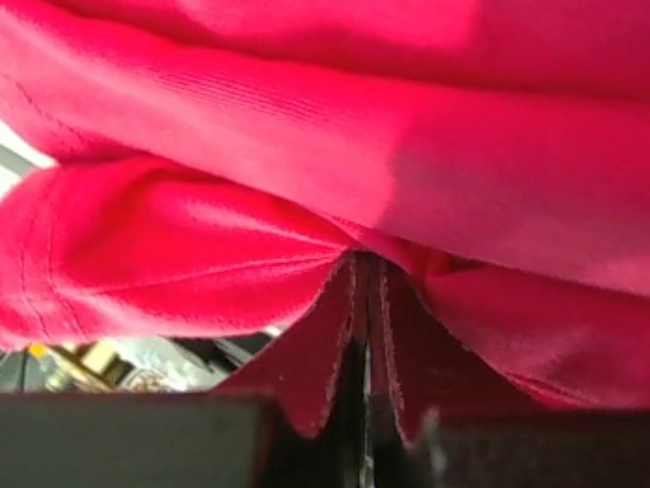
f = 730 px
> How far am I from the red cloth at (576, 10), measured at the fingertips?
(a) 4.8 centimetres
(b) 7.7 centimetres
b
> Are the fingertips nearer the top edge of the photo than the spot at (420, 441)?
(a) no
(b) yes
b
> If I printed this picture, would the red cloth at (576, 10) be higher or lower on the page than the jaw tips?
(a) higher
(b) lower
a
